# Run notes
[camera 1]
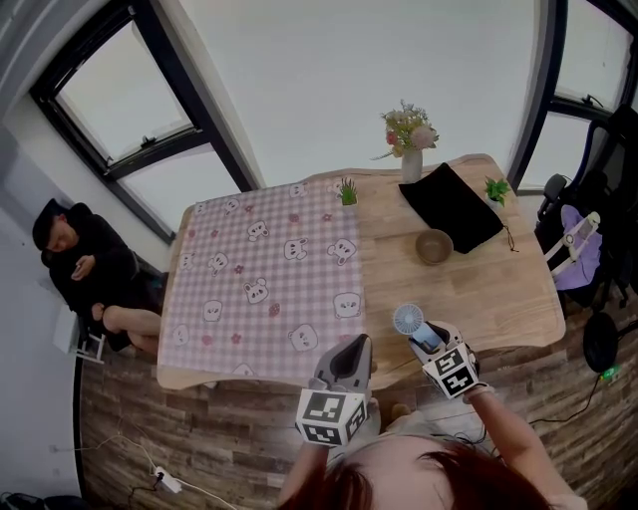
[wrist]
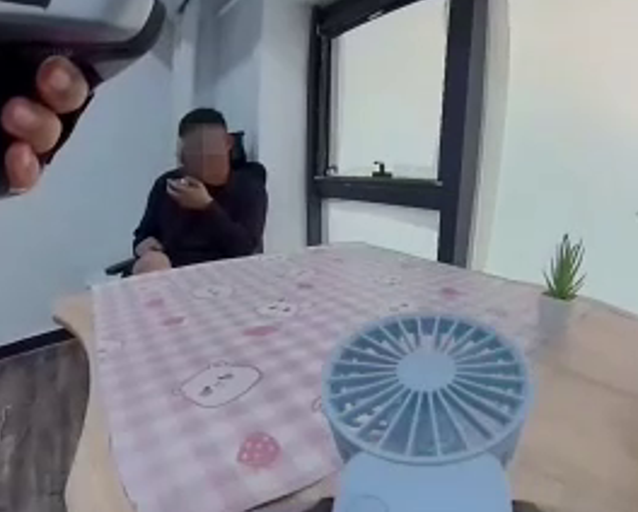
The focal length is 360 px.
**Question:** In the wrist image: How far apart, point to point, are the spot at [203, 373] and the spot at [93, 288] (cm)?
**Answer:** approx. 50.9 cm

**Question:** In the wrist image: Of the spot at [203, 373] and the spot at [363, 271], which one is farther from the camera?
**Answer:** the spot at [363, 271]

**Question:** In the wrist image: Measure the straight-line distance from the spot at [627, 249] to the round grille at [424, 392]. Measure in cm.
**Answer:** approx. 104.5 cm

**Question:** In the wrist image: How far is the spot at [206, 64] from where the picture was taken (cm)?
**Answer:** approx. 222.7 cm

